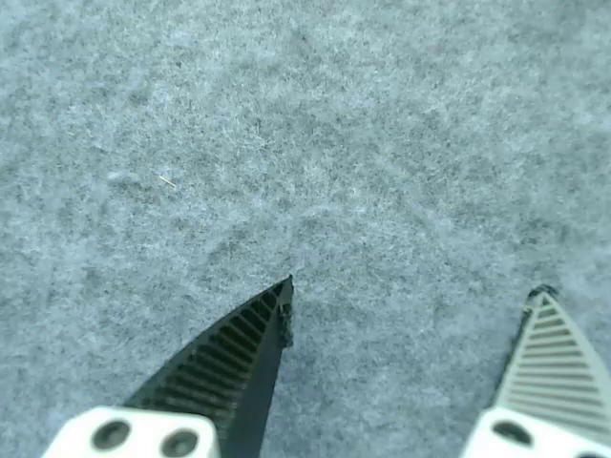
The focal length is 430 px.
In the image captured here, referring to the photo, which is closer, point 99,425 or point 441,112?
point 99,425

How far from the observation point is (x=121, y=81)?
14.5cm

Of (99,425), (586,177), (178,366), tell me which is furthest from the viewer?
(586,177)

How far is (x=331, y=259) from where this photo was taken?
0.441 ft

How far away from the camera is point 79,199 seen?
0.473ft

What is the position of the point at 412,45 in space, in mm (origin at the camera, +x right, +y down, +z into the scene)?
(34, -57, 135)

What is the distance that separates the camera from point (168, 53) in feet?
0.472

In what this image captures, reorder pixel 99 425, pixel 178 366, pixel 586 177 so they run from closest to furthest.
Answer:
pixel 99 425 → pixel 178 366 → pixel 586 177

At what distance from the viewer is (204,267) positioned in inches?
5.47

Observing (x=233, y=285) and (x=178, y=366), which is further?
(x=233, y=285)

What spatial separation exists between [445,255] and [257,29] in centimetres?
9.4

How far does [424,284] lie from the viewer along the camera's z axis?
5.17 inches

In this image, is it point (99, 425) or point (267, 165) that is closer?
point (99, 425)

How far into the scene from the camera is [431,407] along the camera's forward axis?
12.9cm

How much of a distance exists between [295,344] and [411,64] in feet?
0.311

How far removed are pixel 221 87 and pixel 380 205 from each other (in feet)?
0.211

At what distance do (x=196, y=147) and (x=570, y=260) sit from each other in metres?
0.120

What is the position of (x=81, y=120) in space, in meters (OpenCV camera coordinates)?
(-0.075, -0.036, 0.146)

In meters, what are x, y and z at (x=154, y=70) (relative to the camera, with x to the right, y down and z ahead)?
(-0.050, -0.053, 0.144)

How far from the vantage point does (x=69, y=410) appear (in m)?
0.140

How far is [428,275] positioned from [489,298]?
19 millimetres

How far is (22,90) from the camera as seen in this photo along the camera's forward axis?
5.86 inches

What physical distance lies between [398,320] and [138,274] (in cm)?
8.4
